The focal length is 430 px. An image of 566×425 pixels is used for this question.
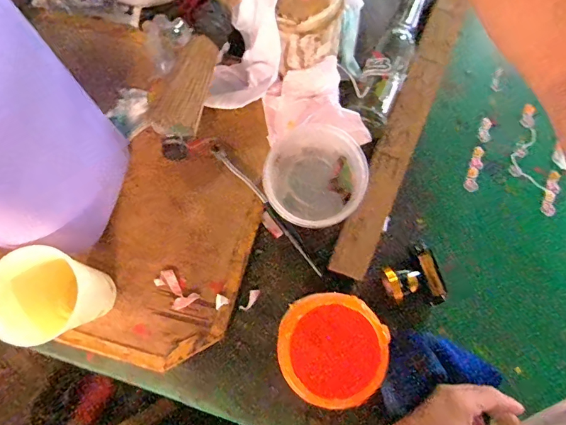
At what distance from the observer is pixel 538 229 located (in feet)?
1.780

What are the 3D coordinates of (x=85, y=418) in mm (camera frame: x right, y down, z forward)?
(-677, 708, 1470)

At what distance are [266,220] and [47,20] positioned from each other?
398 millimetres

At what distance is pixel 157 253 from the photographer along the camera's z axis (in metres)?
0.527

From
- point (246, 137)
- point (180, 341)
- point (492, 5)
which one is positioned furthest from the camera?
point (246, 137)

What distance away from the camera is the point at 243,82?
0.553 m

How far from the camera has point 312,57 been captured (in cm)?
50.6

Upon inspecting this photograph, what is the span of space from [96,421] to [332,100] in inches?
57.20

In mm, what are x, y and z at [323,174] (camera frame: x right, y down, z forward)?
(49, -46, 520)

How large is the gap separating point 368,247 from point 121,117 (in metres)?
0.348

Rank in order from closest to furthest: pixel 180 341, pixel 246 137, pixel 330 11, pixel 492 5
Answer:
pixel 492 5 < pixel 330 11 < pixel 180 341 < pixel 246 137

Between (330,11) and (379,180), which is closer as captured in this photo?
(330,11)

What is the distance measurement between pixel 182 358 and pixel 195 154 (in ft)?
0.809

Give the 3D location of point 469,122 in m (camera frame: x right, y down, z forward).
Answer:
(0.251, -0.122, 0.574)

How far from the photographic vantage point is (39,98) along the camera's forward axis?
31.8cm

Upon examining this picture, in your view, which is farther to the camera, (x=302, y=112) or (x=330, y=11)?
(x=302, y=112)

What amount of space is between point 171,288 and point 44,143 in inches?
9.27

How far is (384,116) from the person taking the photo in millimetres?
524

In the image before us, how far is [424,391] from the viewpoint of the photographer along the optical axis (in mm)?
483

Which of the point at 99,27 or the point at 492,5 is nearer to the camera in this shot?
the point at 492,5

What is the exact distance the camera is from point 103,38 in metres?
0.575

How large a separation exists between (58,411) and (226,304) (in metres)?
1.307

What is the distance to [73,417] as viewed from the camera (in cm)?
146.7
